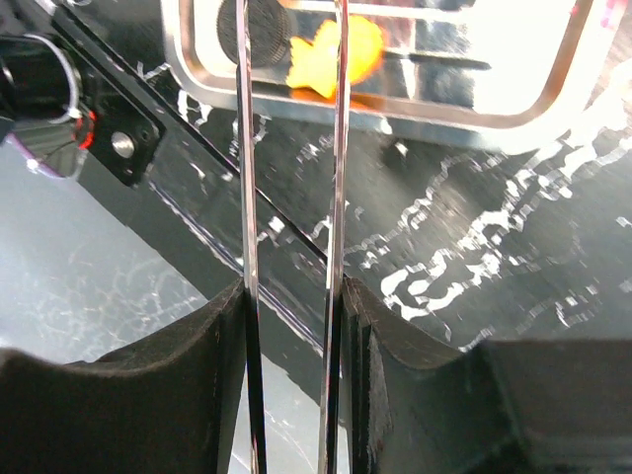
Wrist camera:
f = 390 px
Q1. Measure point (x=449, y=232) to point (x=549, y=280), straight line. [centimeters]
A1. It comes to 6.9 cm.

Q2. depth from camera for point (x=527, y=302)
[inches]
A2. Estimated at 10.1 in.

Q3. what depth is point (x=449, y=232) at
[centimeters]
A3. Its depth is about 25.7 cm.

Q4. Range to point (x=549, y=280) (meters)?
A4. Looks like 0.247 m.

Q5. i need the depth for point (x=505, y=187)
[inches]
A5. Around 9.2 in.

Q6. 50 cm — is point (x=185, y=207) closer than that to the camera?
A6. Yes

